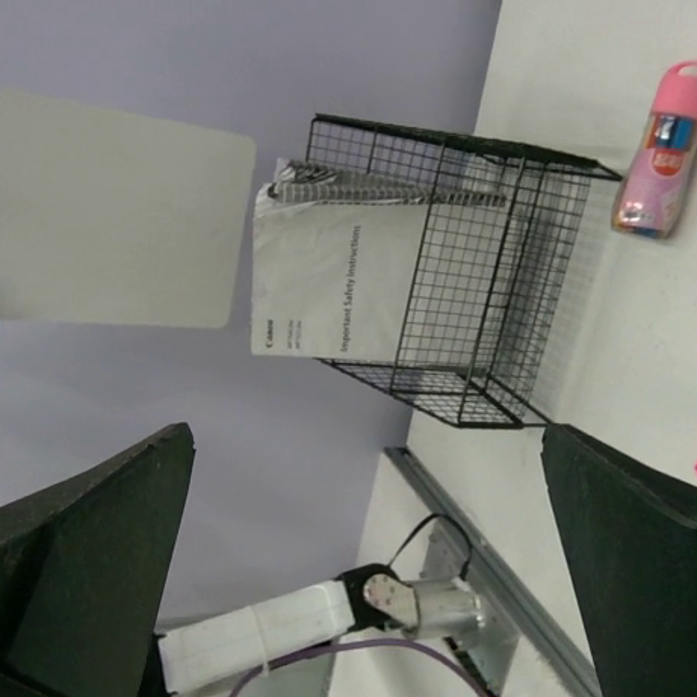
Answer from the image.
Relative to the camera, the booklet @ (x=336, y=271) sits at a depth of 58 cm.
Taken left-right from the claw, the booklet @ (x=336, y=271) is located 3 cm left.
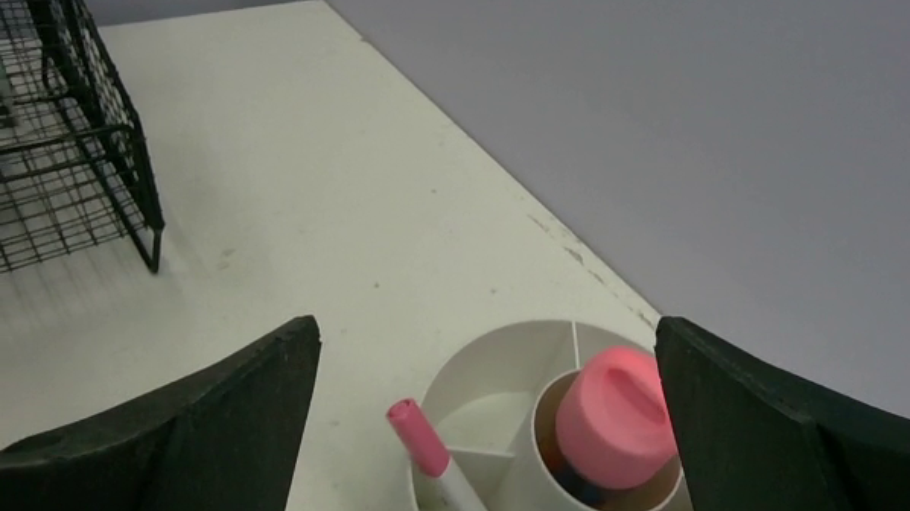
Relative to the camera, the round white desk organizer @ (x=490, y=361) sits at a depth of 29 cm.
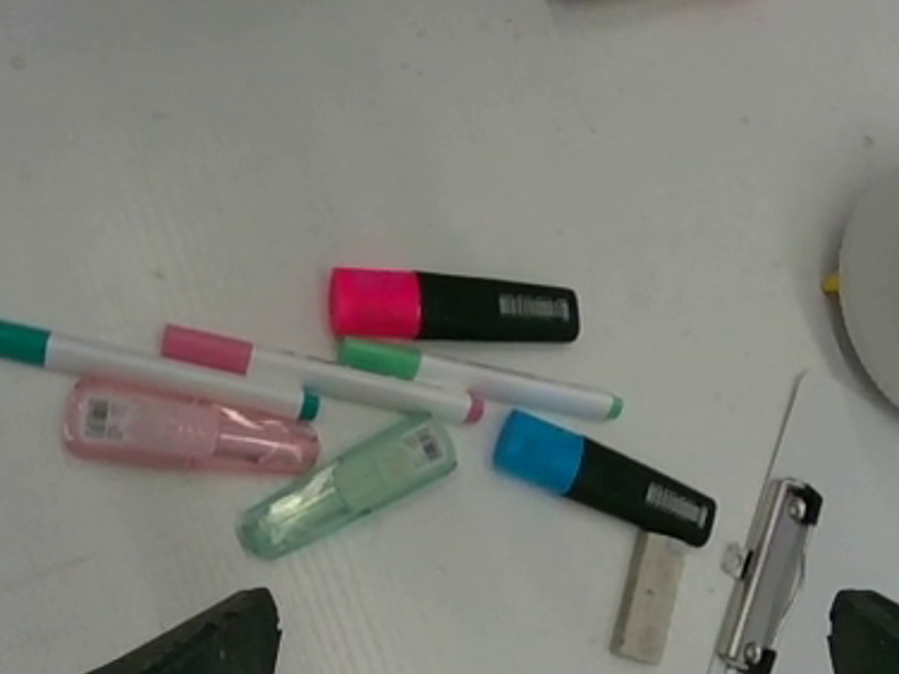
Relative to the camera, the small metal strip sits at a depth of 40 cm.
